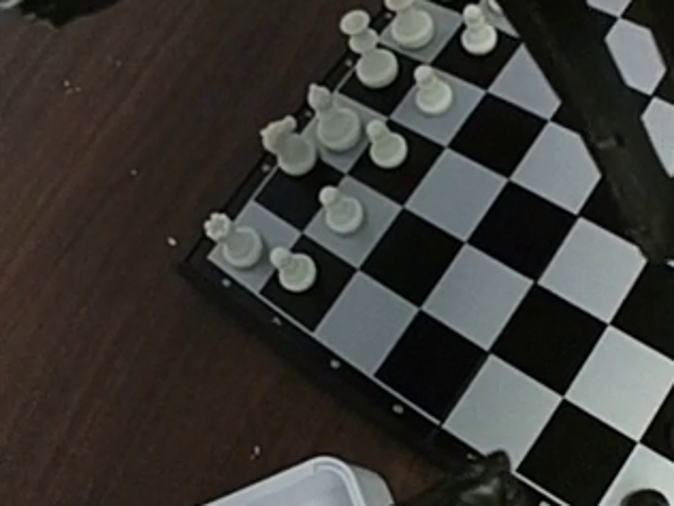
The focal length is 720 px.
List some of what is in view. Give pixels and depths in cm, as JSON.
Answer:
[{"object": "board", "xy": [474, 293], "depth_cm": 26.8}]

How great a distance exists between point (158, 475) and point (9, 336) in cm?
12.7

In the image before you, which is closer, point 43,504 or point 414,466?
point 414,466

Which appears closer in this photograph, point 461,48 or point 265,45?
point 461,48

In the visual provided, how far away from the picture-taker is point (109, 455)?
0.32m

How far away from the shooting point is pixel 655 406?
9.03 inches

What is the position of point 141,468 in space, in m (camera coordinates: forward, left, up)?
(0.309, 0.090, -0.097)

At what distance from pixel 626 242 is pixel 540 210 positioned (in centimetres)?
3.6

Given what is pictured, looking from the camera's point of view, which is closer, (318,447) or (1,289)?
(318,447)

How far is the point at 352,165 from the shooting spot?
30.8cm

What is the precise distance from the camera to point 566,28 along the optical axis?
116 mm

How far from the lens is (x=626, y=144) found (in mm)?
119

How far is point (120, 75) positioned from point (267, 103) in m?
0.11

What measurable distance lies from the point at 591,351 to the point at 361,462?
100 millimetres

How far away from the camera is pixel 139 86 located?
1.310 ft

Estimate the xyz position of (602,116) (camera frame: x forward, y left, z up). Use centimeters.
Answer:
(11.8, -4.6, 2.4)

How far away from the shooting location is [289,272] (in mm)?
291

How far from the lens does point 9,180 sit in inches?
16.20
